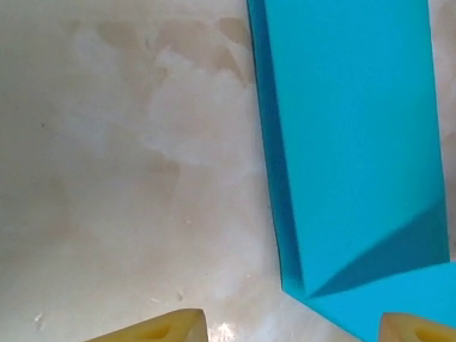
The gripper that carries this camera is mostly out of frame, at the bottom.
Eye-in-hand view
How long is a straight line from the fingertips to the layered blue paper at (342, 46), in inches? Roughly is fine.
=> 4 inches
